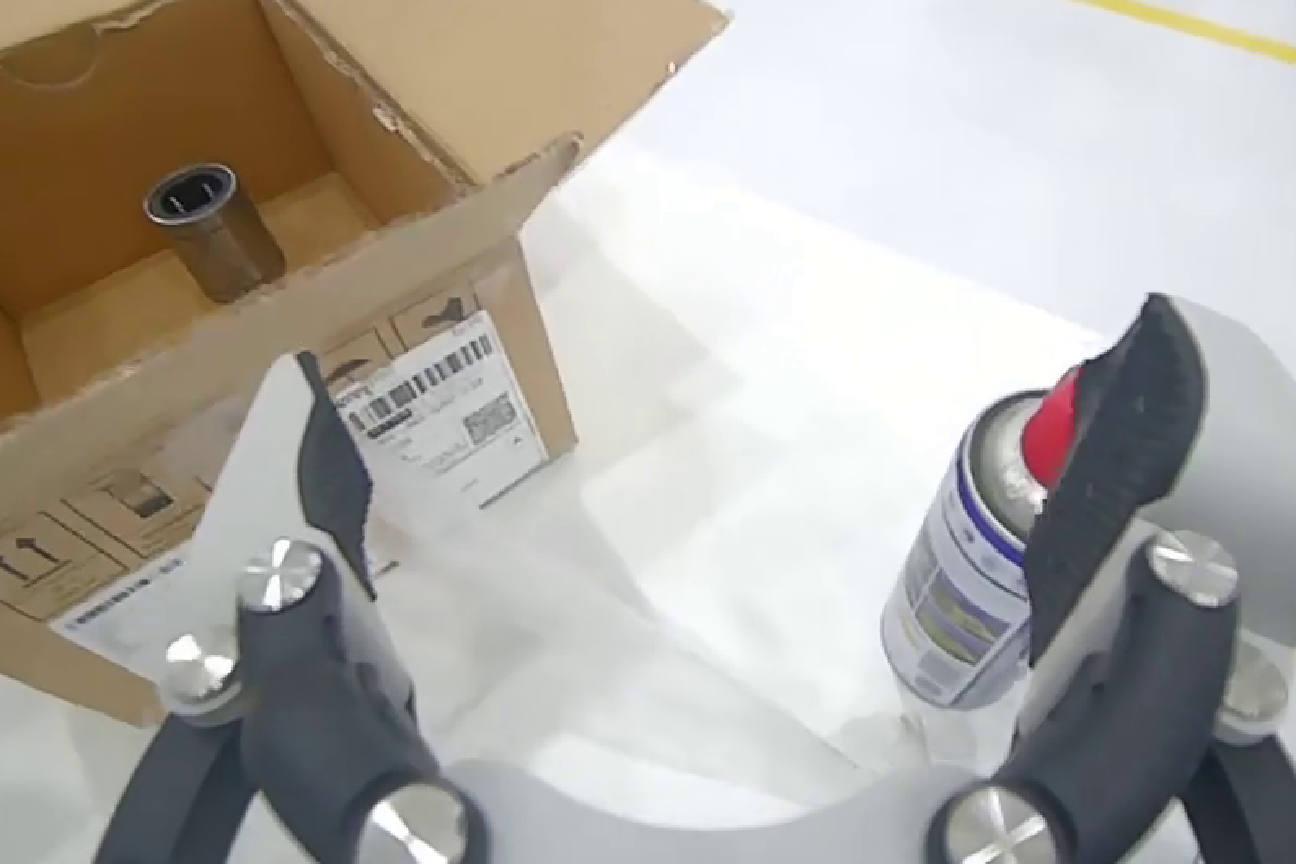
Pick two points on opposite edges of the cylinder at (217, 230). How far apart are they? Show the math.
Physical size ≈ 4.8 cm
Endpoints: (179, 254), (255, 207)
Size in the image = √((255 - 179)² + (254 - 207)²) = 89 px
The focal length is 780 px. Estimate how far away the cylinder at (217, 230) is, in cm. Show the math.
Depth = focal length × physical size / size in the image = 780 × 4.8 / 89 = 42.1 cm
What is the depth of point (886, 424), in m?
0.432
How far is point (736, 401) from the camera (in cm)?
44.5
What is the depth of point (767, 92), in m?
1.797
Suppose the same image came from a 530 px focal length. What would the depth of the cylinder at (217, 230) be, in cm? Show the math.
Depth = focal length × physical size / size in the image = 530 × 4.8 / 89 = 28.6 cm
